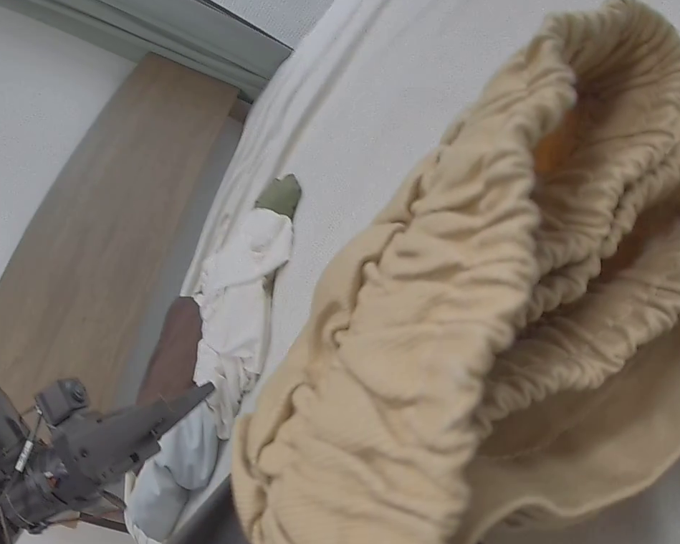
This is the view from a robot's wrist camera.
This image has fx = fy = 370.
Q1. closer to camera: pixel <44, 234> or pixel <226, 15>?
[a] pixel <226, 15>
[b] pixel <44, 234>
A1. [b]

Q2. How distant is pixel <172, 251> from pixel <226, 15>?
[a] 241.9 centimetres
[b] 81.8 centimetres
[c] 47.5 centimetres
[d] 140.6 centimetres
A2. [b]

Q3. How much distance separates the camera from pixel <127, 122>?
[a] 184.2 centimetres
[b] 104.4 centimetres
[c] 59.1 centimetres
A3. [b]

